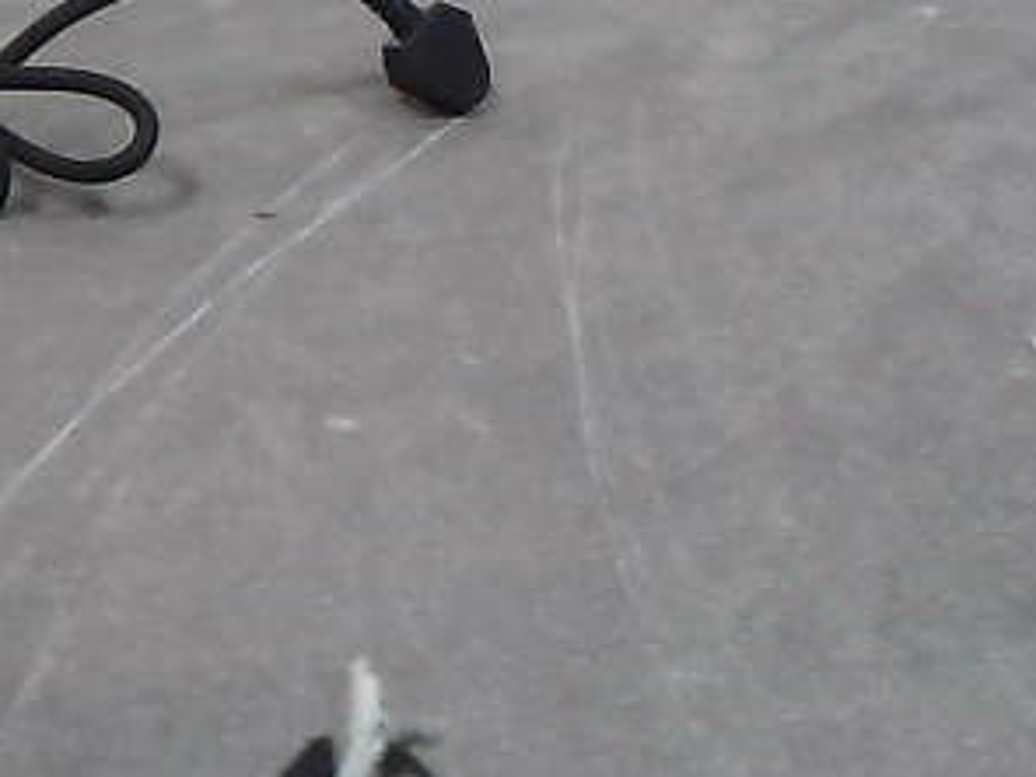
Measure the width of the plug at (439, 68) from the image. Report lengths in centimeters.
3 centimeters.
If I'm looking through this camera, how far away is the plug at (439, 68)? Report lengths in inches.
22 inches.
